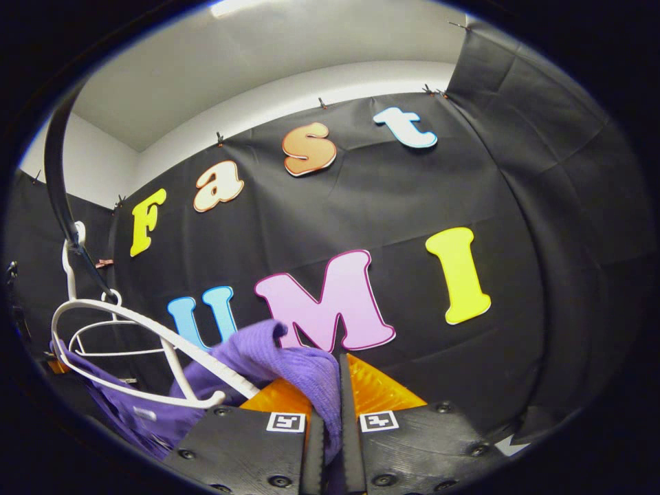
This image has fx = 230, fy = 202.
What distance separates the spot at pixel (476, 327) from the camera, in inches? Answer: Approximately 18 inches.
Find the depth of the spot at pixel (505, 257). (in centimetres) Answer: Around 48 centimetres.
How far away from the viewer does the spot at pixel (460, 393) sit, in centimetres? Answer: The depth is 40 centimetres.
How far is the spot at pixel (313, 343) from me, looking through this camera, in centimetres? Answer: Roughly 53 centimetres from the viewpoint.
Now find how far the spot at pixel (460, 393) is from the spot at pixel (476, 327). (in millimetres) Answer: Best guess: 230 millimetres.
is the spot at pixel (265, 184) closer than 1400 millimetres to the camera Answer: Yep.
